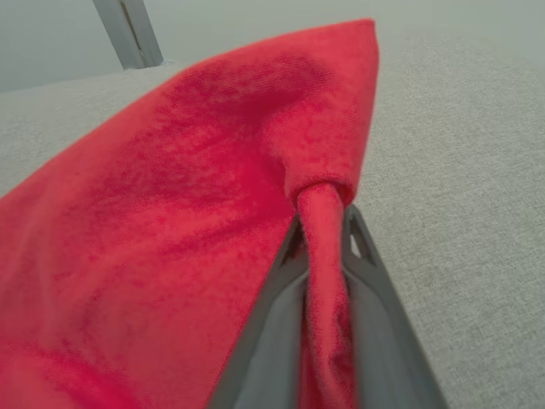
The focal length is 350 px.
Pixel (460, 57) is at a depth of 33.2 cm.
When pixel (89, 4) and pixel (507, 322) are compared by camera distance, the farther is pixel (89, 4).
A straight line from pixel (418, 235) to pixel (454, 56) would be 24.9 cm long.
Between pixel (70, 77) and pixel (418, 235), the one that lies farther from the camera is pixel (70, 77).
Seen from the camera, pixel (454, 56) lies at a depth of 33.5 cm.
